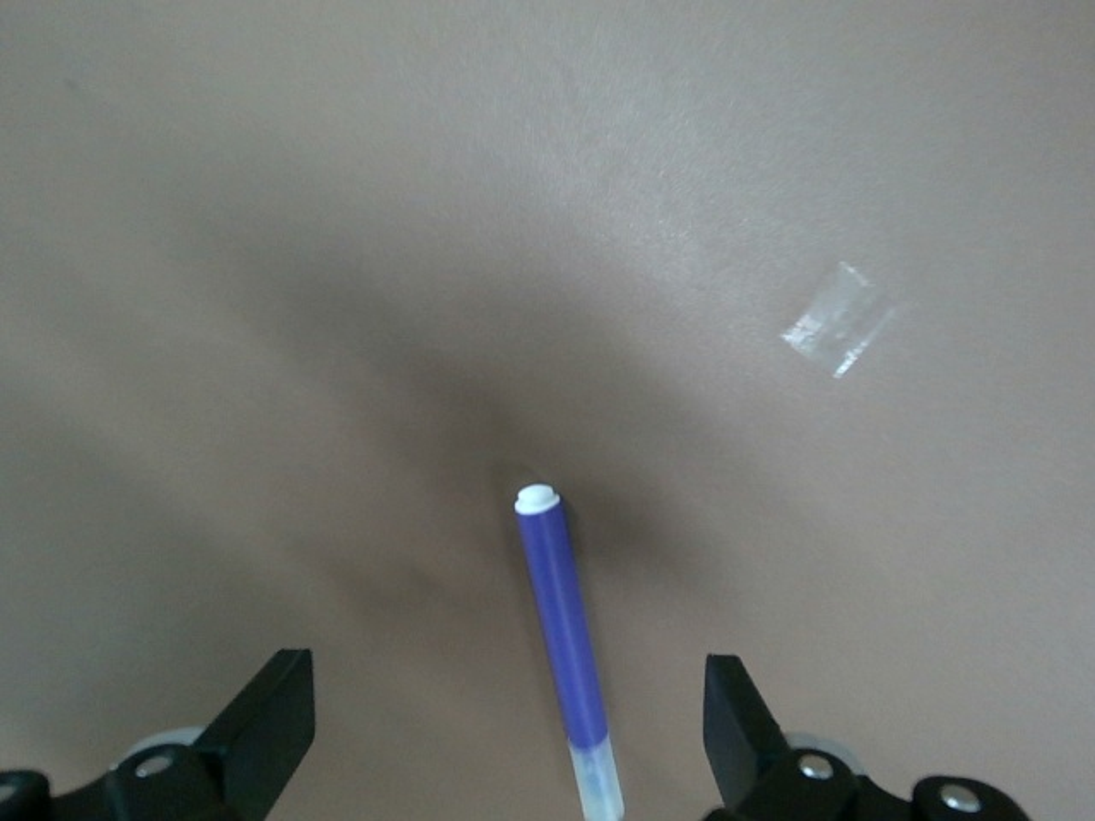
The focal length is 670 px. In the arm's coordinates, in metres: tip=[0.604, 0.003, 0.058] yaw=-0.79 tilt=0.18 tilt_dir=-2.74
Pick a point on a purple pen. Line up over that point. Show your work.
Purple pen: pixel (541, 517)
Spot straight below the gripper: (534, 555)
Offset right in the image ≈ 0.003 m
Offset up in the image ≈ 0.015 m
Image right, in the arm's axes = (cos(yaw), sin(yaw)) = (cos(-0.79), sin(-0.79)) = (0.704, -0.710)
Image up, in the arm's axes = (-sin(yaw), cos(yaw)) = (0.710, 0.704)
Move = offset right × image right + offset up × image up = 0.003 × (0.704, -0.710) + 0.015 × (0.710, 0.704) = (0.013, 0.008) m
Goal = tip + move = (0.604, 0.003) + (0.013, 0.008) = (0.617, 0.011) m
Distance to move = √(0.013² + 0.008²) = 0.015 m
Already lined up (within 0.02 m)? 0.015 < 0.02, so yes
